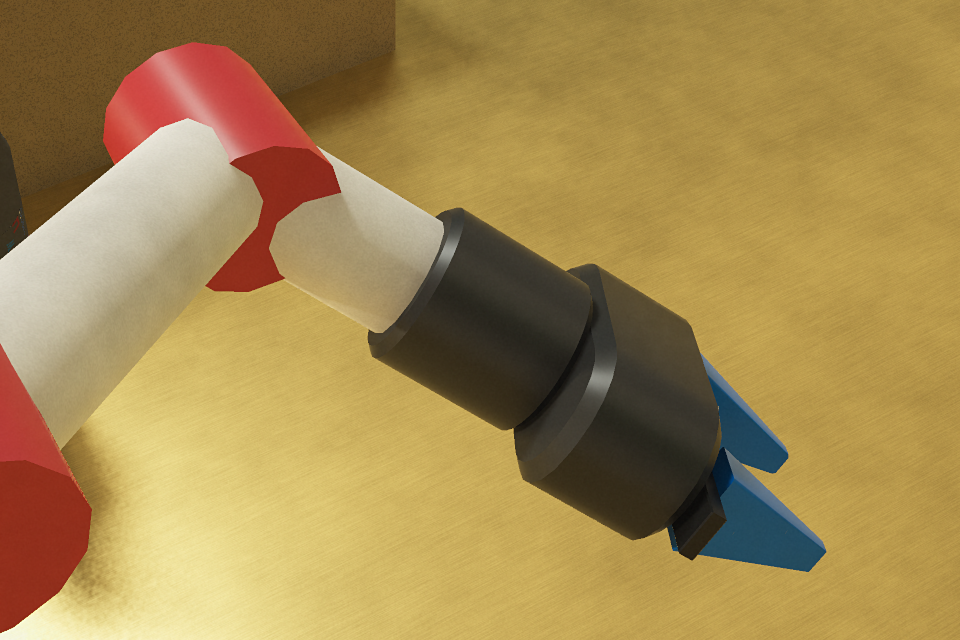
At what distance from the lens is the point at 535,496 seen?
0.705m

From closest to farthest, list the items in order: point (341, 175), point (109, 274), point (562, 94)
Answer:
point (109, 274), point (341, 175), point (562, 94)

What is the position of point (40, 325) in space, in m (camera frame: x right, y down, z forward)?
(-0.098, 0.001, 0.362)

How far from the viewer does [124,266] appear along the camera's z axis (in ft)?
1.310

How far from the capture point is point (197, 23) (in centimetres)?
83.7

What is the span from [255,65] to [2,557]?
58.4cm

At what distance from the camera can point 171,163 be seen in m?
0.450

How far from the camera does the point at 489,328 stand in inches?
19.90

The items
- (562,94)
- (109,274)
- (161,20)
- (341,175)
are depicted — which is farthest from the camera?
(562,94)

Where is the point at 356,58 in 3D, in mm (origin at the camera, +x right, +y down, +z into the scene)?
(-70, -149, 924)

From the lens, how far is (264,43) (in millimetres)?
874

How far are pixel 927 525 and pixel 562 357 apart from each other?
0.868ft

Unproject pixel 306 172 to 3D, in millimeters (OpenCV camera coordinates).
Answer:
(-52, -44, 487)

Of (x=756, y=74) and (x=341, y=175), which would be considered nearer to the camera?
(x=341, y=175)

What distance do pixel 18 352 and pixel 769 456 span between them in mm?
320

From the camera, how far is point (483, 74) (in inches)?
36.44

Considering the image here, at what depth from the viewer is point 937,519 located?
2.311ft

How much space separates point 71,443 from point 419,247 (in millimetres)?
275

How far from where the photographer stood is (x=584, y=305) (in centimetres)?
52.1

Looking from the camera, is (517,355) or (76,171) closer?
(517,355)

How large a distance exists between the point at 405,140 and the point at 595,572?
0.300m

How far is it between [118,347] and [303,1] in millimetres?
518

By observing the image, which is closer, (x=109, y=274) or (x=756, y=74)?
(x=109, y=274)
